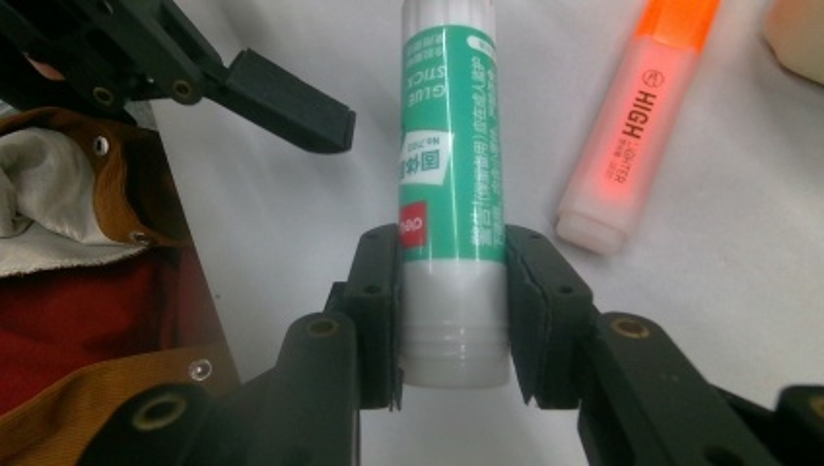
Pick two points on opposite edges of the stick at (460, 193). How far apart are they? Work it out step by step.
Real span ~ 2.0 cm
Edges: (400, 194), (501, 193)
Span in pixels = sqrt((501 - 400)**2 + (194 - 193)**2) = 101 px
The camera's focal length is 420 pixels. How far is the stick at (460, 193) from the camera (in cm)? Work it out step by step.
Depth = focal length * real span / span in pixels = 420 * 2.0 / 101 = 8.3 cm
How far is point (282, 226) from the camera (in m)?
0.17
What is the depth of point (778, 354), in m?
0.13
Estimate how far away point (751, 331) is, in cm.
13.5
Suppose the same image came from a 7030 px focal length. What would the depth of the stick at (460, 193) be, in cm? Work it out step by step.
Depth = focal length * real span / span in pixels = 7030 * 2.0 / 101 = 139.2 cm
